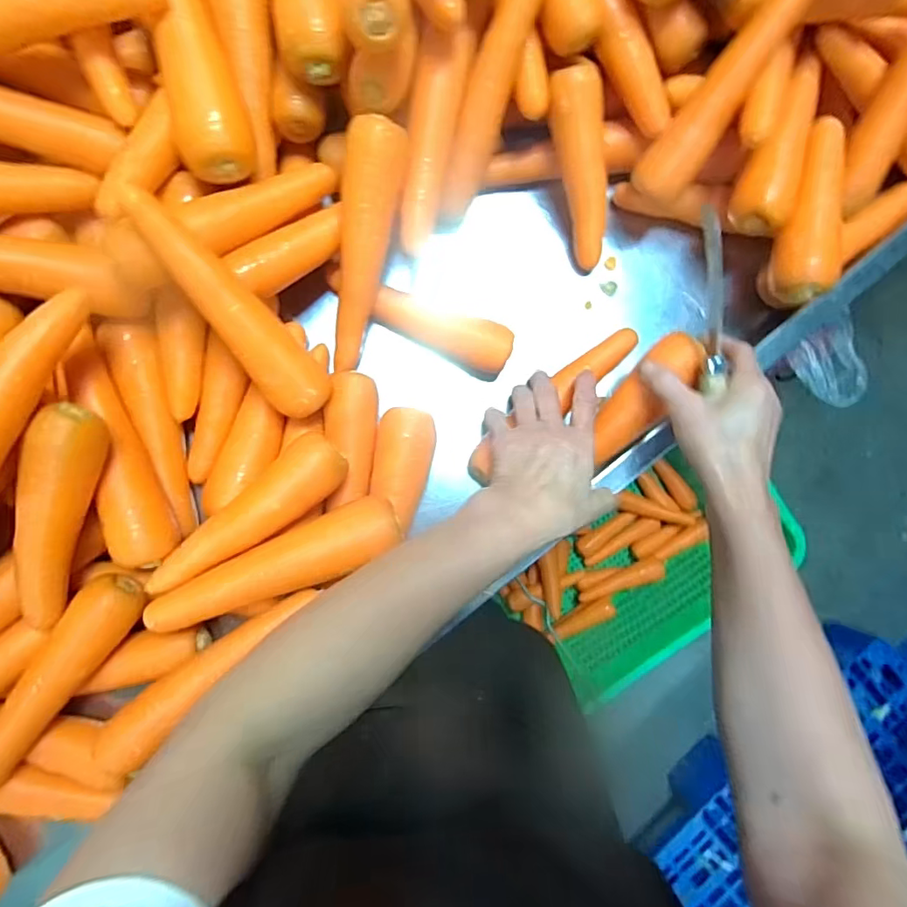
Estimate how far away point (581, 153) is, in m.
0.445
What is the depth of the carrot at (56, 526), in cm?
38.4
